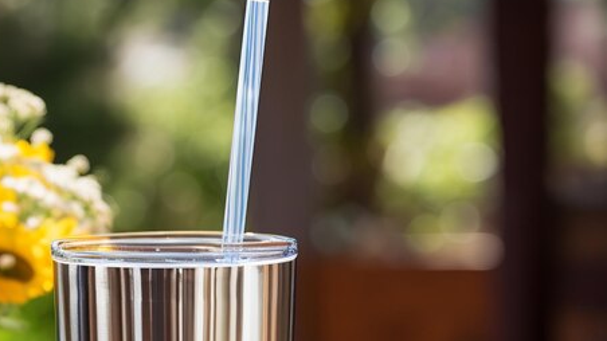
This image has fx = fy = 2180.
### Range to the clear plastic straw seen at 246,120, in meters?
0.880 m

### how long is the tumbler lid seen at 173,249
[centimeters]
9.9 cm

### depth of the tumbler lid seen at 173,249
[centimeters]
92.6 cm

